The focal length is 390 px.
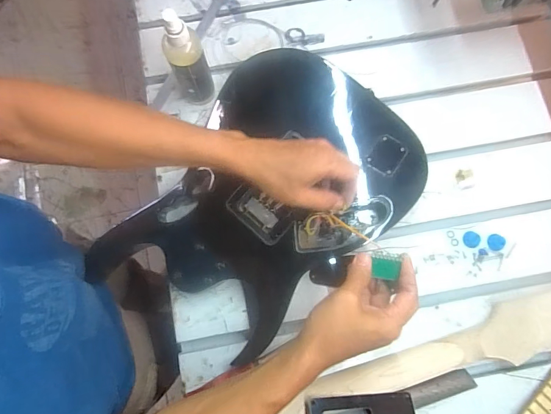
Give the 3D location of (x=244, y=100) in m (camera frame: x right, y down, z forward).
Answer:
(-0.045, -0.153, 0.556)

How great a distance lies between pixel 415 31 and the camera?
64.2 centimetres

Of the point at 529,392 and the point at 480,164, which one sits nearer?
the point at 529,392

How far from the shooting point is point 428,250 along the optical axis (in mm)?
565

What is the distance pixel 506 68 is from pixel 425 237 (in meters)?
0.312

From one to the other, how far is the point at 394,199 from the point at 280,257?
0.275 metres

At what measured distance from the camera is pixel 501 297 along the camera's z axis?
54.5cm

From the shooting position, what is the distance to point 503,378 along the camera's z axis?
0.527 m

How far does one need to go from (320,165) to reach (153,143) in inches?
6.76

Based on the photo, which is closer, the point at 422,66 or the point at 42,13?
the point at 422,66

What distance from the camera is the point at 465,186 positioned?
0.587m

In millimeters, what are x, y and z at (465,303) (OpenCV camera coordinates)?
(271, 138, 552)

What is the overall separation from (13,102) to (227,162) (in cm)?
19.6

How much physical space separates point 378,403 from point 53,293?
40.4 cm

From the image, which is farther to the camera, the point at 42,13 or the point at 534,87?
the point at 42,13

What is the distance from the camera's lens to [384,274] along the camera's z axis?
42.7 centimetres

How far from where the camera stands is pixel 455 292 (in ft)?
1.888

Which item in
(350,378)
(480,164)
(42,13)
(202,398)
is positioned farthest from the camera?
(42,13)

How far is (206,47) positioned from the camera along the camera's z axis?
0.635m

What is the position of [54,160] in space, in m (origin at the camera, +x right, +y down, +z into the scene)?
(-0.217, -0.046, 0.379)

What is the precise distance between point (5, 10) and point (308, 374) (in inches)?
73.34

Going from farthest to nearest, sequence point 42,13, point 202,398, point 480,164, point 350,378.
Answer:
point 42,13 → point 480,164 → point 350,378 → point 202,398

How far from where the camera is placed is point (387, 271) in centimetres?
42.7
